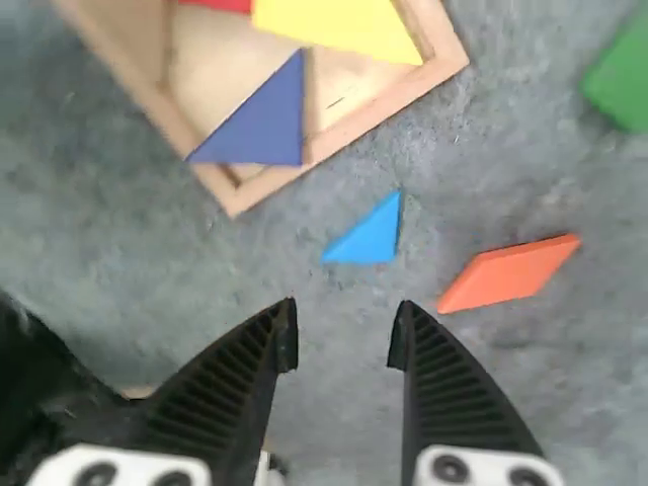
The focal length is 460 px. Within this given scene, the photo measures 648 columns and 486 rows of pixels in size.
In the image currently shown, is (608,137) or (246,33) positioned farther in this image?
(608,137)

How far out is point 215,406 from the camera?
0.287ft

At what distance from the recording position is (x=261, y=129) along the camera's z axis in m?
0.19

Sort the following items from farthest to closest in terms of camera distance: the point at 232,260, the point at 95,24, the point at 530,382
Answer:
1. the point at 530,382
2. the point at 232,260
3. the point at 95,24

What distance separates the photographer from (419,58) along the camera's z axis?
0.600 feet

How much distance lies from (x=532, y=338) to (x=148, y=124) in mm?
220

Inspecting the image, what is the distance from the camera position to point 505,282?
22.6 cm

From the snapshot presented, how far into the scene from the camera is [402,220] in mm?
220

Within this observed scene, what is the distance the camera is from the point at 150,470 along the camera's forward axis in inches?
2.77

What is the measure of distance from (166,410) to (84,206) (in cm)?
16.3

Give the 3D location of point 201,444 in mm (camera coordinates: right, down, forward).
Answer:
(-23, 35, 79)

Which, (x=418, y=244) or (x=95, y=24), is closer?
(x=95, y=24)

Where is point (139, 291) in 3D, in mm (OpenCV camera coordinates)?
(-99, 24, 232)

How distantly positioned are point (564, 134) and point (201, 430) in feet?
0.64

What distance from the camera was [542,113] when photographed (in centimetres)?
20.2

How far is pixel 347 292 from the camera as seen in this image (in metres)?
0.23

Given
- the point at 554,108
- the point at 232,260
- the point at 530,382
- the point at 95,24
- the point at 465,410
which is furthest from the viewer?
the point at 530,382

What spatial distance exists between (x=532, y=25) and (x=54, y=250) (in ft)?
0.78

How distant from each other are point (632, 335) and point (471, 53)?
0.17 m

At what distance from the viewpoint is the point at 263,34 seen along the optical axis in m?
0.19

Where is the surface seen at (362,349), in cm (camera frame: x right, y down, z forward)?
(1.6, 5.8, 24.8)

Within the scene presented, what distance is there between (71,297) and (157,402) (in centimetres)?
17.8

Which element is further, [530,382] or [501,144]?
[530,382]
